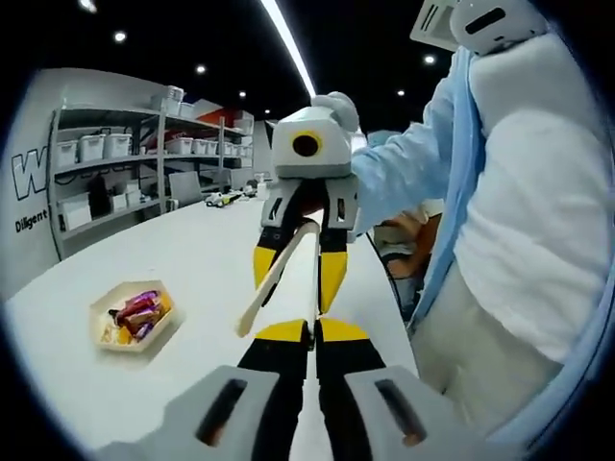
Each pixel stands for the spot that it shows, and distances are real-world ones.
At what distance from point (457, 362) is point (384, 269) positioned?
339mm

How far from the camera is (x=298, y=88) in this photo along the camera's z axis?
3948mm

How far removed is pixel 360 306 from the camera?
36.1 cm

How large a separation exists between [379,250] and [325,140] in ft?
3.088

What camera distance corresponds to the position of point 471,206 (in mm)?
209

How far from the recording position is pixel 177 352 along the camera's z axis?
0.214m

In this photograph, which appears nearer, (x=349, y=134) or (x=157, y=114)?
(x=349, y=134)

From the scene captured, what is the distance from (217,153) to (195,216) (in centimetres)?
294.1

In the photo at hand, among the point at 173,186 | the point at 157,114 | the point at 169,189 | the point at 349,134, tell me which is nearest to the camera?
the point at 349,134

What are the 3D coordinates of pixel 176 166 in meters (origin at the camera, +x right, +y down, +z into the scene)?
(-2.314, -1.092, 2.788)

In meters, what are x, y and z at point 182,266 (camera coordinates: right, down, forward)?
(-0.357, 0.099, 0.471)

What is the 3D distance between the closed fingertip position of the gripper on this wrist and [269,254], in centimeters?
6.6

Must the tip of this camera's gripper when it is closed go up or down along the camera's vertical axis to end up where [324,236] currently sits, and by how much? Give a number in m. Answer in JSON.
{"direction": "up", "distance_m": 0.045}

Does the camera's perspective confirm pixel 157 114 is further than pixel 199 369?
Yes

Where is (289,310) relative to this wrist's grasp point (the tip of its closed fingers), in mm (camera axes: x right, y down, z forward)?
(-37, 96, 224)

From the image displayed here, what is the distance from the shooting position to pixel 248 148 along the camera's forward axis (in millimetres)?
4545

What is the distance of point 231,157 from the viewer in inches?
148.44

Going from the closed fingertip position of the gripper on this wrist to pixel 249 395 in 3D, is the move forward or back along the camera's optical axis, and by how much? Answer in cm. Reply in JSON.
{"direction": "back", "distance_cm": 8.0}

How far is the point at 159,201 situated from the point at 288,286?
2.433 metres

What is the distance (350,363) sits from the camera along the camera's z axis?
67mm

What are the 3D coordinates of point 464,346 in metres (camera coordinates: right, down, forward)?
(0.196, 0.148, 0.172)

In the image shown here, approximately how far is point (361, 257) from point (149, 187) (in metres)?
3.097

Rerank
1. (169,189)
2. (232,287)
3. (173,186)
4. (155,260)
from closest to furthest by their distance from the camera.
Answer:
(232,287) < (155,260) < (173,186) < (169,189)

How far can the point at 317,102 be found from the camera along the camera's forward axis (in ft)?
0.588

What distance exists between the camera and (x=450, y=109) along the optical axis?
0.785 ft

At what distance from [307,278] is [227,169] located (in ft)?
12.229
